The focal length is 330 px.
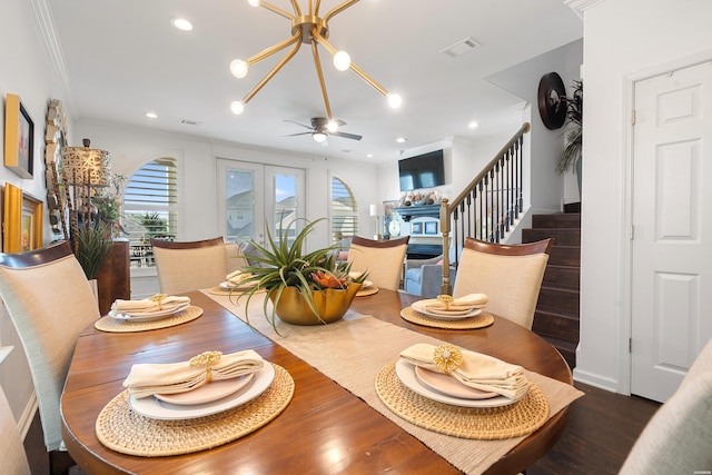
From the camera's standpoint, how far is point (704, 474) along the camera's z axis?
28 cm

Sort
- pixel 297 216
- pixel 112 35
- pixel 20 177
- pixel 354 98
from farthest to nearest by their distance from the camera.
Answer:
pixel 297 216
pixel 354 98
pixel 112 35
pixel 20 177

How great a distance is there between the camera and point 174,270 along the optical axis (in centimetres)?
212

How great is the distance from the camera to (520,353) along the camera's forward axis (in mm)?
900

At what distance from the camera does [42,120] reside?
262cm

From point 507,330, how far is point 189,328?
3.53 feet

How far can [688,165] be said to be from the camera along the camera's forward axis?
190 centimetres

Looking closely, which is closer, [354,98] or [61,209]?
[61,209]

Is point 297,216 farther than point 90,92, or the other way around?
point 297,216

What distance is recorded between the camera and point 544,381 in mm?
725

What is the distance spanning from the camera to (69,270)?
1.23 m

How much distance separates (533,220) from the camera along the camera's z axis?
3973 mm

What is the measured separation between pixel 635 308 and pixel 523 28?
7.09 ft

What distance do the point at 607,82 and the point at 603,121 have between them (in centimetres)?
25

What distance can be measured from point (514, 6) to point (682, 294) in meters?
2.12

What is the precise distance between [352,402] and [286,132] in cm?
517

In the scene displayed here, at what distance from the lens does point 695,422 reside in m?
0.28

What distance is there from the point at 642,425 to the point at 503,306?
1193 millimetres

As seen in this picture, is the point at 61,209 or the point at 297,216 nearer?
the point at 61,209

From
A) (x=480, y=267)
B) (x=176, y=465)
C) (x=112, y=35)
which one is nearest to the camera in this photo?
(x=176, y=465)

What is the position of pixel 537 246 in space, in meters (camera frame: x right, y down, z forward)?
(0.77, 0.04, 1.40)

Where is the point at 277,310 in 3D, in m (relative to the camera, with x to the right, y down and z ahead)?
(-0.28, 0.26, 1.19)

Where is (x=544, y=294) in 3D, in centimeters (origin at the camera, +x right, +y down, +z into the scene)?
(167, 50, 294)
